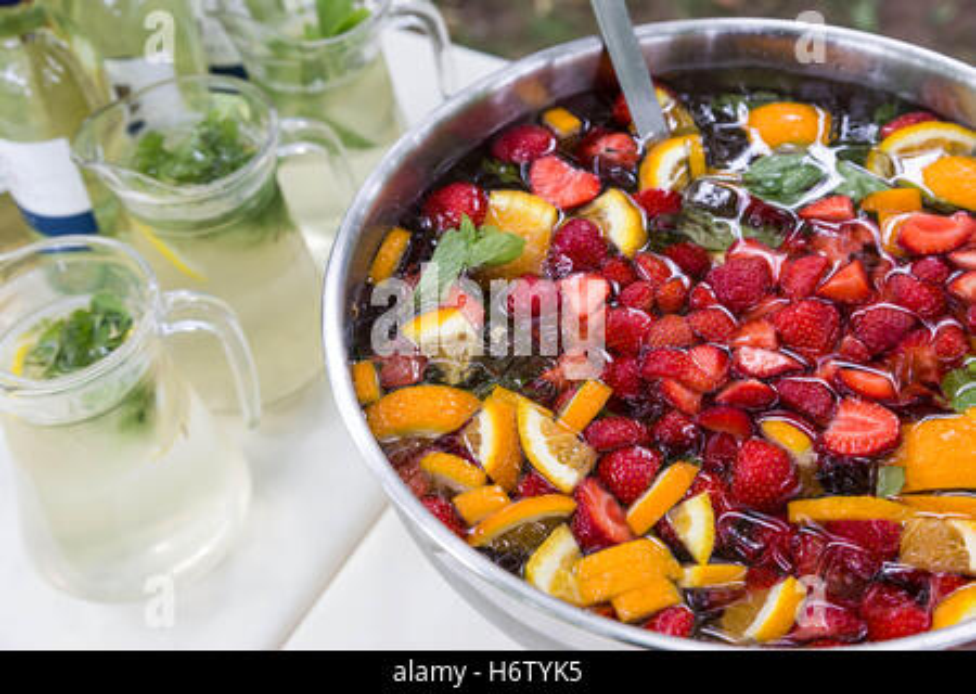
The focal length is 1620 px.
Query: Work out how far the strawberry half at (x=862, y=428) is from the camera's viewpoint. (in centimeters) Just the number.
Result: 78.5
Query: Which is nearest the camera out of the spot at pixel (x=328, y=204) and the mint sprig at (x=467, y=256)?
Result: mint sprig at (x=467, y=256)
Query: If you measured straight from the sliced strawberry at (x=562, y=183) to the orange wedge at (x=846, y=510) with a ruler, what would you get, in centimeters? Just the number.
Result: 26.0
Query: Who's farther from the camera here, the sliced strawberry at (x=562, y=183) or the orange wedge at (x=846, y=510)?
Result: sliced strawberry
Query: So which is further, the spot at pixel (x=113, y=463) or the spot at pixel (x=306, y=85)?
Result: spot at pixel (x=306, y=85)
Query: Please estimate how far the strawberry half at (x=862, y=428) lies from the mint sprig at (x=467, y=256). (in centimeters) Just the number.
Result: 22.4
